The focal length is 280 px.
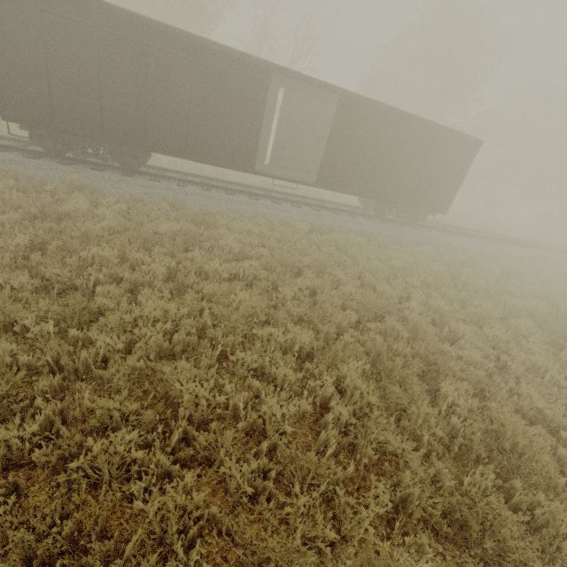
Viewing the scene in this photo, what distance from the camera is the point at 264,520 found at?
9.77ft

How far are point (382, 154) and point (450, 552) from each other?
13049 millimetres

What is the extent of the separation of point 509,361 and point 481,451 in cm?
375

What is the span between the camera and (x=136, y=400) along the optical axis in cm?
380

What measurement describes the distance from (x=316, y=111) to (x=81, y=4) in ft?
31.2

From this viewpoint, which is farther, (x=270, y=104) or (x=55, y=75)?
(x=270, y=104)

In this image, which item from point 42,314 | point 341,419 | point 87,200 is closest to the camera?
point 341,419

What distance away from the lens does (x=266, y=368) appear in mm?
4586

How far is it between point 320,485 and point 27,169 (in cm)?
1218

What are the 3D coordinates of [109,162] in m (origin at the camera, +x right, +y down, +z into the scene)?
(-7.28, -5.06, 11.85)

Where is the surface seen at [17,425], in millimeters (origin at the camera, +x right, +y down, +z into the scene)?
(-2751, 1469, 2930)

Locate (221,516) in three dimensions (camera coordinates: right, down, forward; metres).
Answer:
(-0.60, 2.29, 2.78)

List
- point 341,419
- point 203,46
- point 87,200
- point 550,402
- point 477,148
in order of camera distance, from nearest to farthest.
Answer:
point 341,419 < point 550,402 < point 87,200 < point 203,46 < point 477,148

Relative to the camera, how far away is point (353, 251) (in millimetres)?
10055

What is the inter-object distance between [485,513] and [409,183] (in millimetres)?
13325

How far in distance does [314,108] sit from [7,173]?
12.4m

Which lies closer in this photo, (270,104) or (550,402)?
(550,402)

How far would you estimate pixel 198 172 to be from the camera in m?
16.3

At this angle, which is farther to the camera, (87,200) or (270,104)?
(270,104)

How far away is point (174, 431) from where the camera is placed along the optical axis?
321cm

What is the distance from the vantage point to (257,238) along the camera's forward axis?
30.3ft

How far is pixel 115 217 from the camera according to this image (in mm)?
8109

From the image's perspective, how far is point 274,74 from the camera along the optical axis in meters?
12.1
